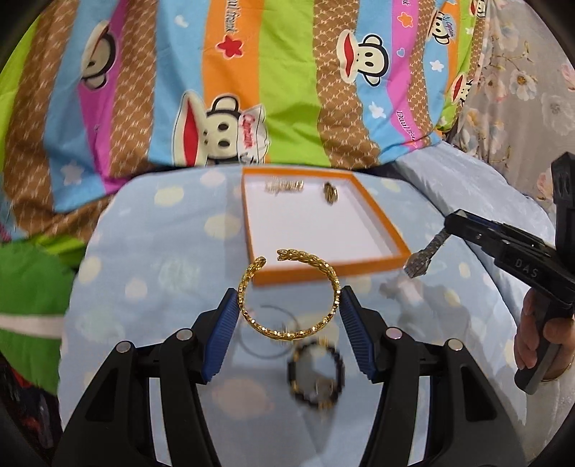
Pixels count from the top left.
Is pixel (422, 178) further away from the camera than the watch @ (424, 259)?
yes

The orange-rimmed white tray @ (335, 239) is how far from pixel (240, 200), in inches?
6.1 in

Pixel (276, 244) and pixel (421, 206): which of them is farther from the lens?
pixel (421, 206)

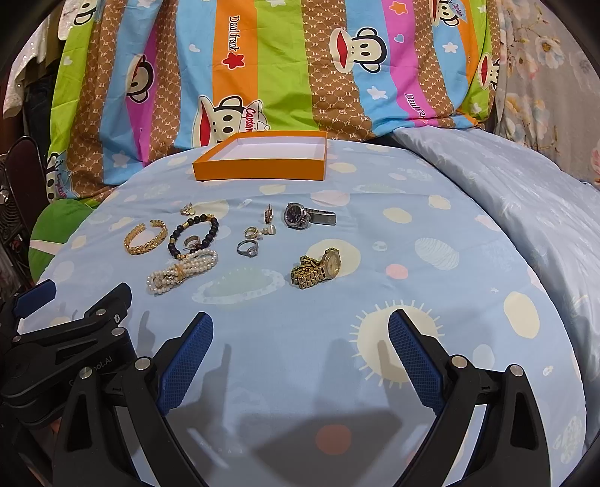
Is pixel (146, 200) further away from the camera than pixel (189, 105)?
no

The gold watch @ (317, 268) is how far from the silver watch @ (308, 217), in inches?
2.8 in

The silver watch @ (308, 217) and the empty orange box @ (259, 168): which of them is farther from the lens?
the empty orange box

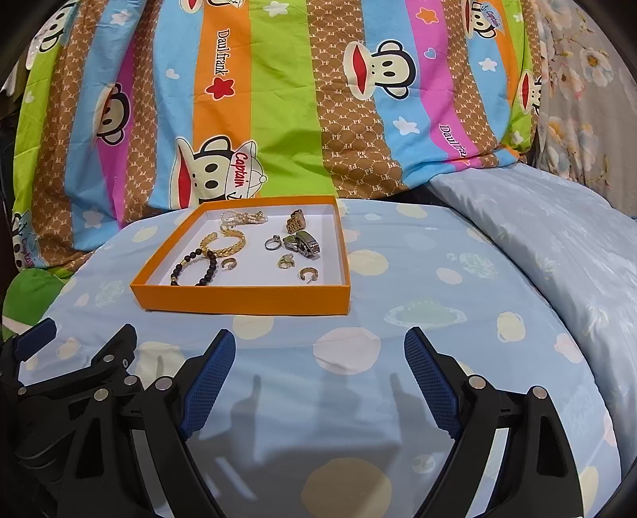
Is the silver watch @ (303, 242) further away from the camera than the orange tray @ (243, 299)?
yes

The silver watch @ (303, 242) is how far from the orange tray @ (243, 299), in inches?
4.2 in

Pixel (221, 186) and pixel (446, 414): which of them is farther from the lens?
pixel (221, 186)

